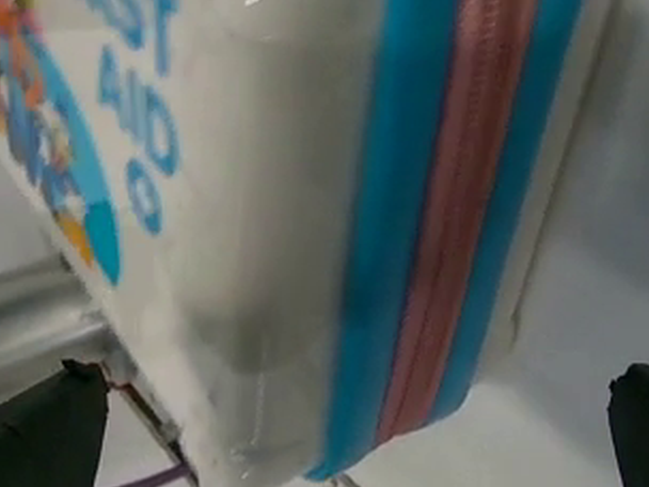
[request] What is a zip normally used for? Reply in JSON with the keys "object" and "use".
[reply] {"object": "zip", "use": "opening and closing a bag, case or garment"}
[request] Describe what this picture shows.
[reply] A blurry close-up of a white zipped case with blue lettering and a colourful printed design, with dark gripper tips at the lower edges and a shiny metallic object at the left.
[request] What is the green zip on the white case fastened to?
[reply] The zip is pinkish-red, not green.
[request] What's the camera depth reading for the box at pixel (295, 56)? Use cm. Digits only.
[reply] 12.1
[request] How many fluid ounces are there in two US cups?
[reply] 16 US fluid ounces
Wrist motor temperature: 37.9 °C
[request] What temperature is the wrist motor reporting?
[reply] The wrist motor is reporting 37.9 °C.
